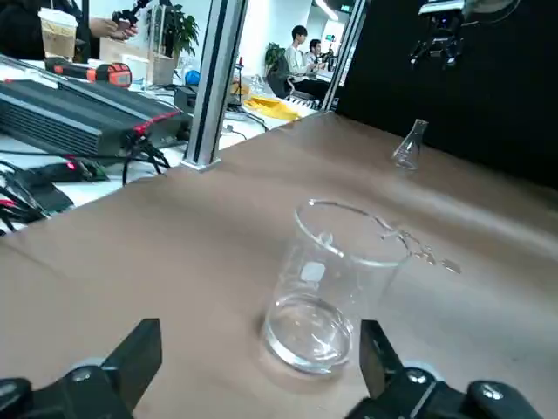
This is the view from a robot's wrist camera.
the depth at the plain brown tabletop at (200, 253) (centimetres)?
37.9 centimetres.
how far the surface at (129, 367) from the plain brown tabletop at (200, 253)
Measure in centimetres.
27.1 centimetres.
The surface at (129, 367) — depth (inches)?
4.4 inches.
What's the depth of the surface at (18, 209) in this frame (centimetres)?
35.2 centimetres.
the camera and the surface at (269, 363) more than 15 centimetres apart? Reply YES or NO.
YES.
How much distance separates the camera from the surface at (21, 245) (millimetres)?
313 millimetres.
